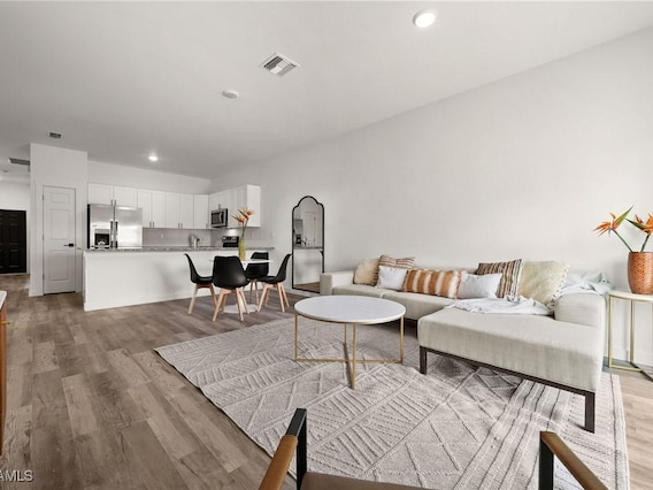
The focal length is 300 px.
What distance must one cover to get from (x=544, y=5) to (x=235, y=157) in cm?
534

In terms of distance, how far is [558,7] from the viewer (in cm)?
226

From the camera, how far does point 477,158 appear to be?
347 centimetres

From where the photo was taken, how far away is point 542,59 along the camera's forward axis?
292cm

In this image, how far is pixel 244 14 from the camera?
2.24m

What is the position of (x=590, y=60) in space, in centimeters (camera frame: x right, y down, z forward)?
(244, -171, 278)

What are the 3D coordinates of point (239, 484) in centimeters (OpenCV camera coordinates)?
(-37, 102, 125)

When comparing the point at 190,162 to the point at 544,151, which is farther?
the point at 190,162

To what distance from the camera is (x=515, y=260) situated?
3.06 m

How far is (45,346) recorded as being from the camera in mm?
2775

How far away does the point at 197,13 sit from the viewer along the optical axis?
2.22 metres

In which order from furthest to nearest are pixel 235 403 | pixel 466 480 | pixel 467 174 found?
1. pixel 467 174
2. pixel 235 403
3. pixel 466 480

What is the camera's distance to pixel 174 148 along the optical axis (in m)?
5.55

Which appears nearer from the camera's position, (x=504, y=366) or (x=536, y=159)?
(x=504, y=366)

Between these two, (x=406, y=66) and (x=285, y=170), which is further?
(x=285, y=170)

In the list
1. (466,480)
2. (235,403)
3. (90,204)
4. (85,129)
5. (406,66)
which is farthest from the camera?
(90,204)

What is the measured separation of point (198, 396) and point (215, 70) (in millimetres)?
2984

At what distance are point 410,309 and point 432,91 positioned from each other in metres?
2.55

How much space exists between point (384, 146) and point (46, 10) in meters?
3.66

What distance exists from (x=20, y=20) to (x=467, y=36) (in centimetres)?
359

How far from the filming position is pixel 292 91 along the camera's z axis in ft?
11.3

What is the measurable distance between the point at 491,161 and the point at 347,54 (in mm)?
1961

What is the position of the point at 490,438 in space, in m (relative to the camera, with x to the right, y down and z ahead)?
(0.85, 1.01, 1.56)
